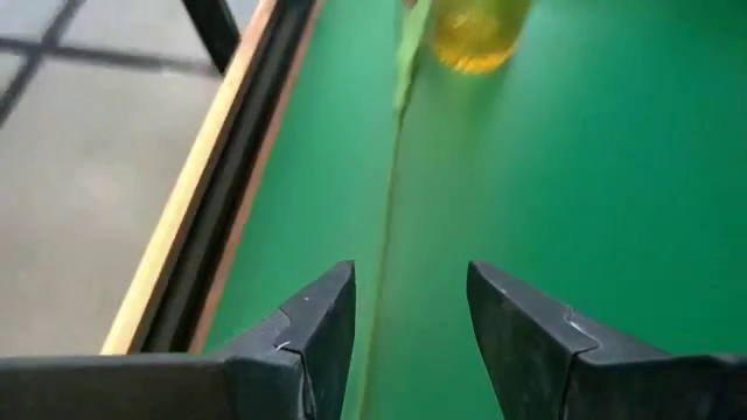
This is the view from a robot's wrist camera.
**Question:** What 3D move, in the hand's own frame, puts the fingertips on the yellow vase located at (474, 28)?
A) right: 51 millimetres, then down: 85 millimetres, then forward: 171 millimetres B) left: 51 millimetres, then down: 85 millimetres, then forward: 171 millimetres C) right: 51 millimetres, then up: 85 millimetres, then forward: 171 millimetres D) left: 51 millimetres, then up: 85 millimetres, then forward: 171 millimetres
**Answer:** C

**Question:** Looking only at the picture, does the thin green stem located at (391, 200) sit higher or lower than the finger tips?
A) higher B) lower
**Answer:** A

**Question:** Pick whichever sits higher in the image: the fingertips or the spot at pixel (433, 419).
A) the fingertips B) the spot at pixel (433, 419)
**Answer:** A

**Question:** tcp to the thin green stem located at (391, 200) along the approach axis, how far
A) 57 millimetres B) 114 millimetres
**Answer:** B

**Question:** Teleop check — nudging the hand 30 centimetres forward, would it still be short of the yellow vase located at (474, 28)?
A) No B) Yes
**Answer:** A

